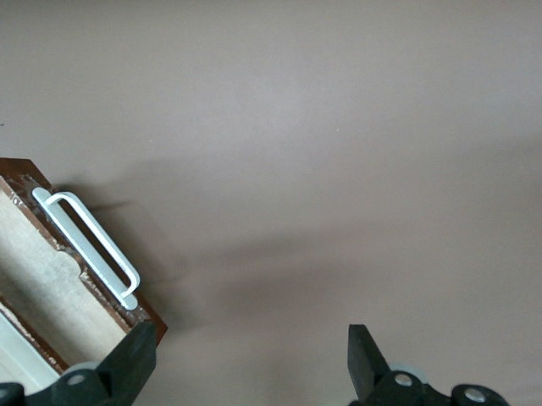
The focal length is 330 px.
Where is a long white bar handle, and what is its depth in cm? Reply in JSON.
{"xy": [47, 200], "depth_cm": 43.8}
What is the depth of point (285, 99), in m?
0.591
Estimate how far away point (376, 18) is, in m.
0.569
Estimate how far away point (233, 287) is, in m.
0.656
